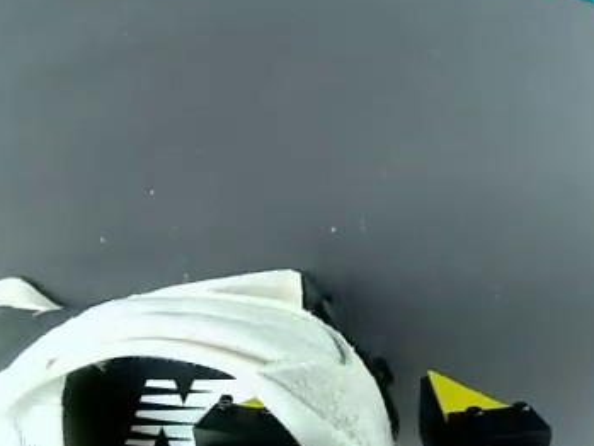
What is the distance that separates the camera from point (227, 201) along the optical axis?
0.171 meters

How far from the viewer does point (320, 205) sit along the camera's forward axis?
0.569 ft

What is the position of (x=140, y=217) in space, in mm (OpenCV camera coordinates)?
(-78, -4, 167)

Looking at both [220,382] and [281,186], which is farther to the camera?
[281,186]

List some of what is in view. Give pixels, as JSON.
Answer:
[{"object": "shoe", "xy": [34, 356]}]

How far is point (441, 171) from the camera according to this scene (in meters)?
0.181

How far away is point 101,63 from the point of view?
17.4 cm

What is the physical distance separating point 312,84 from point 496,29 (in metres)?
0.142

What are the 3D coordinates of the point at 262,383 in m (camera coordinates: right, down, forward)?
(-0.008, 0.034, 0.071)

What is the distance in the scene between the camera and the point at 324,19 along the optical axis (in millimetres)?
186

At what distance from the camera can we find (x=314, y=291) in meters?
0.167

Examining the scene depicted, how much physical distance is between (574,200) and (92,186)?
0.953 ft

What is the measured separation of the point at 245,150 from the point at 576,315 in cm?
22.7

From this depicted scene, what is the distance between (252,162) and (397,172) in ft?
0.239

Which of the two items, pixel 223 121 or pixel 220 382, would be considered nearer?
pixel 220 382

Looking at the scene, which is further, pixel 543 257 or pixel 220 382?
pixel 543 257

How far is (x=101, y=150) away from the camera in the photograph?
0.169 meters

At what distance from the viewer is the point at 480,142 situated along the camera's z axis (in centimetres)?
18.5
